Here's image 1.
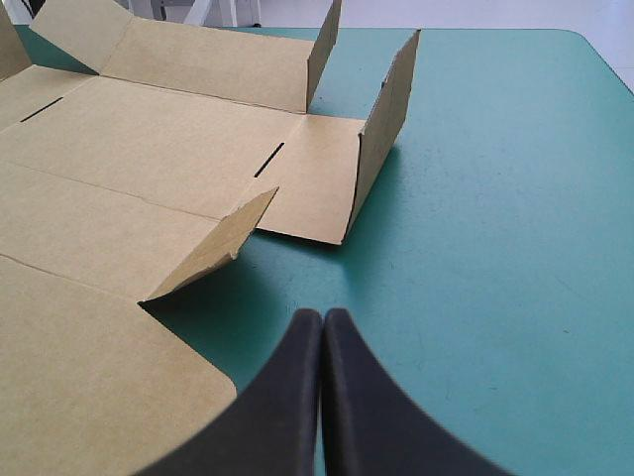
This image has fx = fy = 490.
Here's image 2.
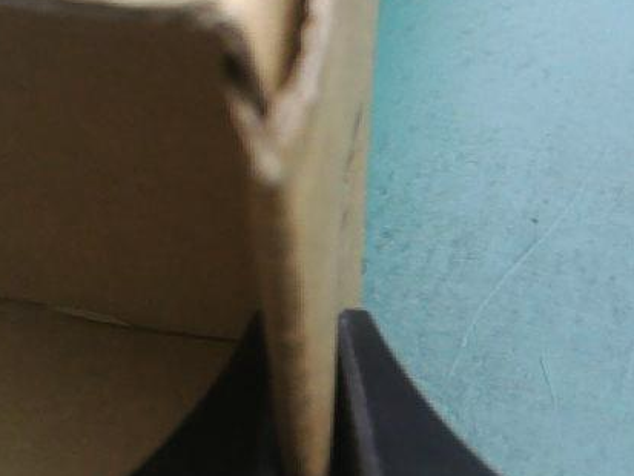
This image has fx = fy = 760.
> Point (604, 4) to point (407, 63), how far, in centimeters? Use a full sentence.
The real-world distance between point (604, 4) and point (407, 63) is approximately 9.2 cm.
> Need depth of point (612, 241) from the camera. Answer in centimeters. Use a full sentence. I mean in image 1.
Along the camera's viewing axis, point (612, 241) is 38.1 cm out.
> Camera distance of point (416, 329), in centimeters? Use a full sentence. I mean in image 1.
The estimated depth of point (416, 329) from the camera is 31.7 cm.
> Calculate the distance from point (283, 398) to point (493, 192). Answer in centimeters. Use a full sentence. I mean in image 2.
distance from point (283, 398) to point (493, 192) is roughly 20.2 cm
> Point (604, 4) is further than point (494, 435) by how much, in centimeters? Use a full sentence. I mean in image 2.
The distance from the camera to point (604, 4) exceeds that to point (494, 435) by 8.9 cm.
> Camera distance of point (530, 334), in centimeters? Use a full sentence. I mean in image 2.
Looking through the camera, point (530, 334) is about 24.9 cm away.
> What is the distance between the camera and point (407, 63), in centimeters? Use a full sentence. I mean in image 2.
The photo places point (407, 63) at a depth of 30.7 cm.
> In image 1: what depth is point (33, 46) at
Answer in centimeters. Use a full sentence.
Relative to the camera, point (33, 46) sits at a depth of 66.7 cm.
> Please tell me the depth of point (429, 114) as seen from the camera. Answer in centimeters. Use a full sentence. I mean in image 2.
The camera is separated from point (429, 114) by 29.4 cm.
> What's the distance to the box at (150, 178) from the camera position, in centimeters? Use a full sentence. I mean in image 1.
The depth of the box at (150, 178) is 43.9 cm.
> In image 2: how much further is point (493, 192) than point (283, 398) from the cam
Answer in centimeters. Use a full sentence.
Taking point (283, 398) as the reference, point (493, 192) is farther away by 18.7 cm.
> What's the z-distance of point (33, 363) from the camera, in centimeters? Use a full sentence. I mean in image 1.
The distance between the camera and point (33, 363) comes out to 29.5 cm.
